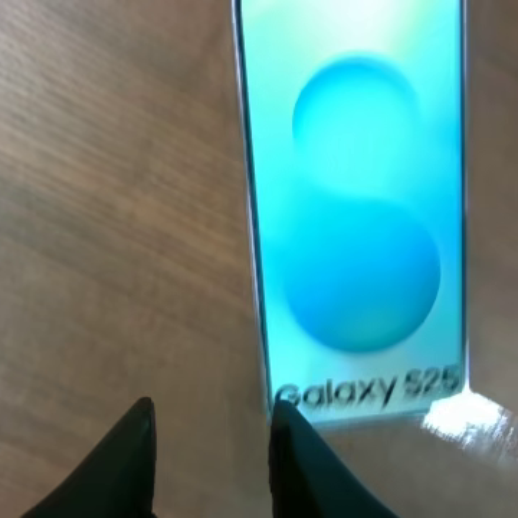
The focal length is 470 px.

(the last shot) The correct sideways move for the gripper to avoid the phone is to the left.
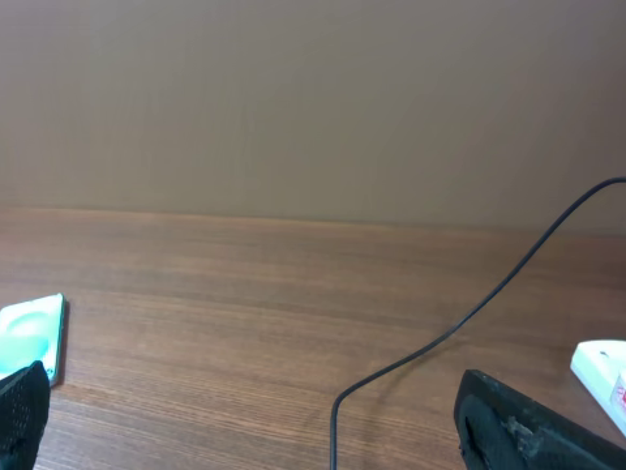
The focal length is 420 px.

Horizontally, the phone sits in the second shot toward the left.
